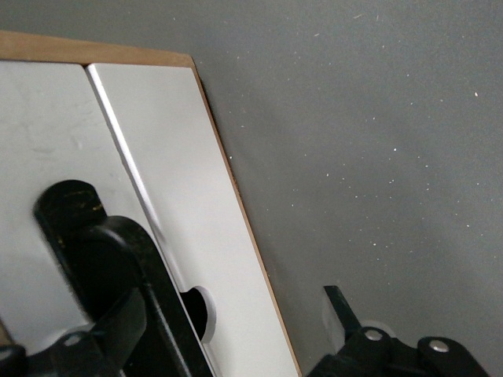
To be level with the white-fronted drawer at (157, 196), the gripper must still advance 2 centimeters.
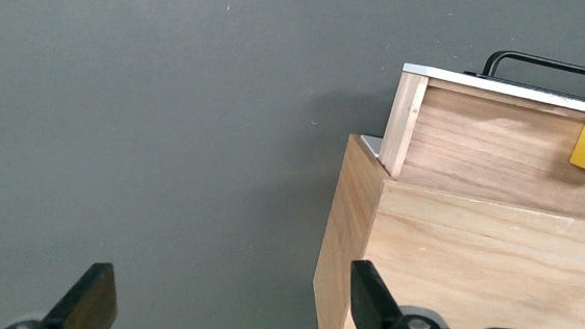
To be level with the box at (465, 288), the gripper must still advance 24 centimeters.
